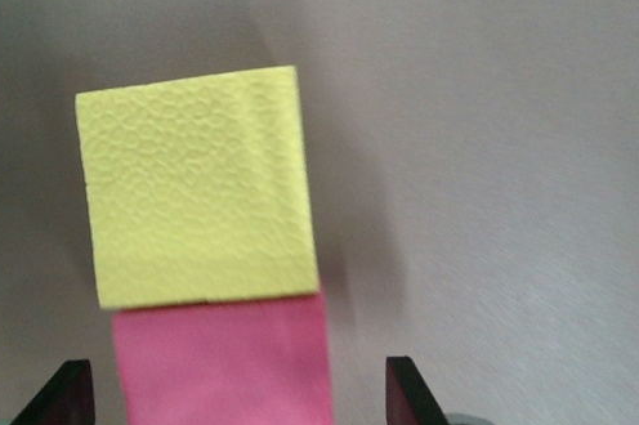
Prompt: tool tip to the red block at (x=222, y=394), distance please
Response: Something like 2.6 centimeters.

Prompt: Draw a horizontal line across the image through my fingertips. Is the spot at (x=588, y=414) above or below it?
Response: The spot at (x=588, y=414) appears below the fingertips in the image.

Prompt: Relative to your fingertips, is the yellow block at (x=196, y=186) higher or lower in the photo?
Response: In the photo, the yellow block at (x=196, y=186) appears higher than the fingertips.

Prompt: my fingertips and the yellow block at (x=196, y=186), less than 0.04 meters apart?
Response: no

